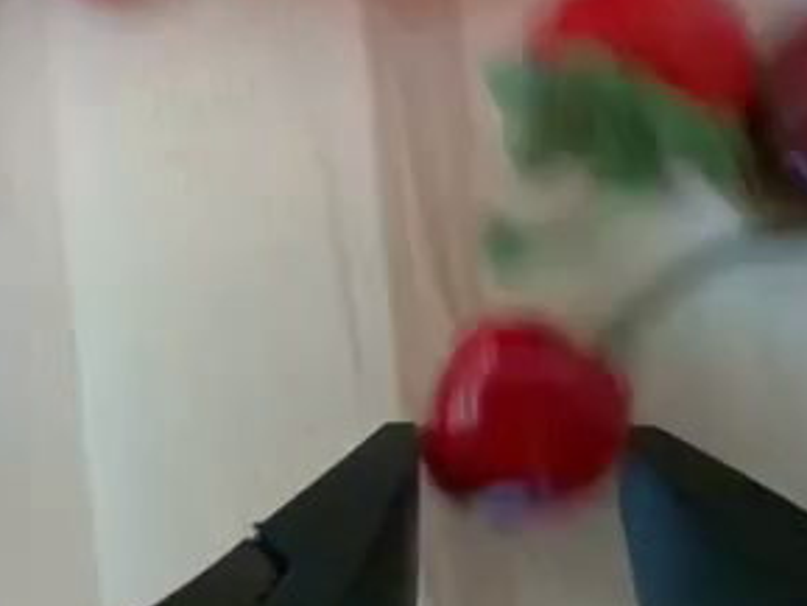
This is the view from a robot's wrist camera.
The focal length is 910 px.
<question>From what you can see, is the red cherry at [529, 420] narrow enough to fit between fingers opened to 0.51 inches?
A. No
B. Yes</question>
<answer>A. No</answer>
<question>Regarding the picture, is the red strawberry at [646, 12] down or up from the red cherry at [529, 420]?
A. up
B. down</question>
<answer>A. up</answer>
